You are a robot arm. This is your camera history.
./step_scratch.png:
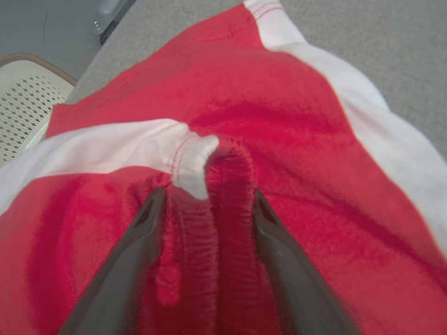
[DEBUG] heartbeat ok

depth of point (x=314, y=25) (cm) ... 14.4
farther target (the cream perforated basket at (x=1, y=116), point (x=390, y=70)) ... cream perforated basket at (x=1, y=116)
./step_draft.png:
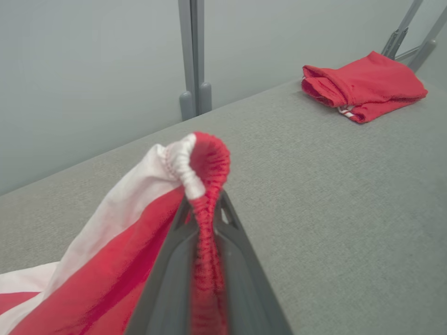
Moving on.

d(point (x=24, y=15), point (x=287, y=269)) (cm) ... 55.9
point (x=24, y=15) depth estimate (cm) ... 35.9
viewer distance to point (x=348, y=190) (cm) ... 30.4
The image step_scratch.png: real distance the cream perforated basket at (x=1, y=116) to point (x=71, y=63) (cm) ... 23.2
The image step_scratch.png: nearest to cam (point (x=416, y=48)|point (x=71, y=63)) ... point (x=416, y=48)
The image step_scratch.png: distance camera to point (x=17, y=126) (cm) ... 45.3
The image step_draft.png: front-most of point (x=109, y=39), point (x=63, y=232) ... point (x=63, y=232)
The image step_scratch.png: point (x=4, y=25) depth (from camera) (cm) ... 60.3
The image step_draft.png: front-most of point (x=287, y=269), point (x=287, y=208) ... point (x=287, y=269)
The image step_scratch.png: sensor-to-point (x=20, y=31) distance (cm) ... 59.7
